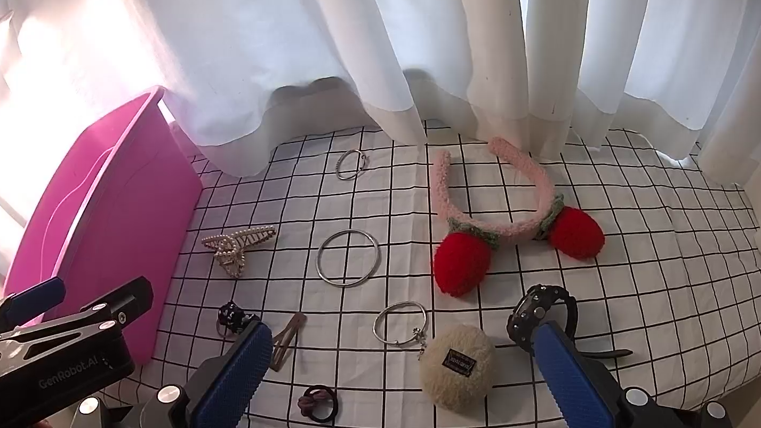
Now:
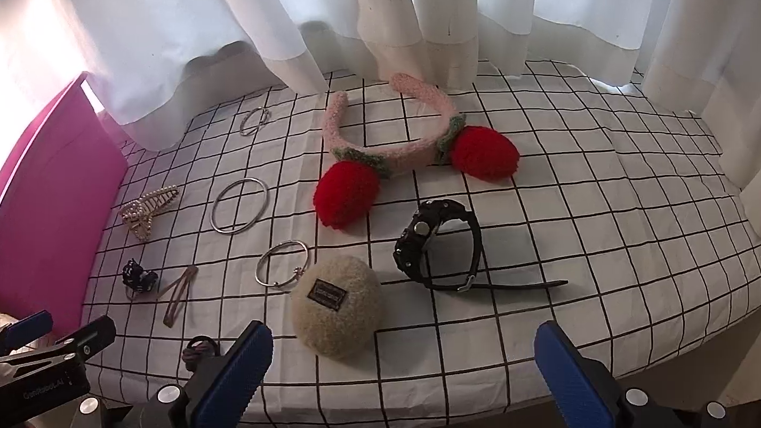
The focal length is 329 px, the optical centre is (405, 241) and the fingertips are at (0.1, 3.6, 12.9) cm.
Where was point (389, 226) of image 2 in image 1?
[496, 295]
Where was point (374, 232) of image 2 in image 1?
[483, 300]
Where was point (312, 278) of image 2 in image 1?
[444, 348]
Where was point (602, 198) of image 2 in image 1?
[661, 276]
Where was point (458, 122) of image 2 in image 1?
[559, 204]
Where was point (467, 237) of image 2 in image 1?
[561, 311]
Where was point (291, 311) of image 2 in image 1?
[421, 372]
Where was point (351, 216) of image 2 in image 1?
[469, 287]
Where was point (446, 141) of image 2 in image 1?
[549, 223]
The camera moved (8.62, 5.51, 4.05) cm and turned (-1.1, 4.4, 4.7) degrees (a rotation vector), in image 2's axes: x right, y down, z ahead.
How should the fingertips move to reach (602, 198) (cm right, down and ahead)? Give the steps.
In image 1: (661, 276)
Lens distortion: too large to triangulate
Depth by eye ≈ 28.6 cm
Right of the camera ≈ 19.8 cm
Down from the camera ≈ -4.3 cm
From the fingertips = (right, down, depth) - fingertips = (19.8, -4.3, 28.6) - (0.1, 3.6, 12.9) = (19.7, -7.9, 15.7) cm
Between the fingers? no
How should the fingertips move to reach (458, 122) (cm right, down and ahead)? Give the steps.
In image 1: (559, 204)
Lens distortion: too large to triangulate
Depth by eye ≈ 29.5 cm
Right of the camera ≈ 5.1 cm
Down from the camera ≈ -11.2 cm
From the fingertips = (right, down, depth) - fingertips = (5.1, -11.2, 29.5) - (0.1, 3.6, 12.9) = (5.0, -14.8, 16.6) cm
Between the fingers? no
